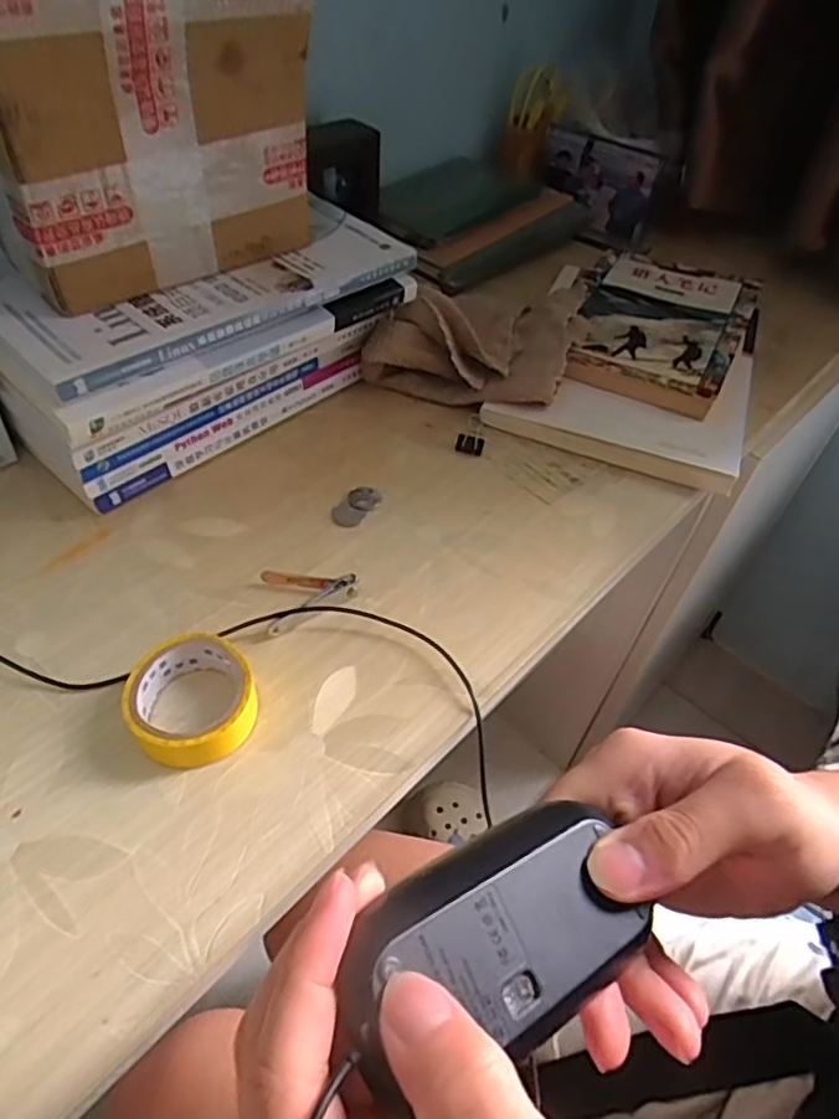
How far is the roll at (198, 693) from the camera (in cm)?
33.8
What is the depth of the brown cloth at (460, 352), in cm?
55.9
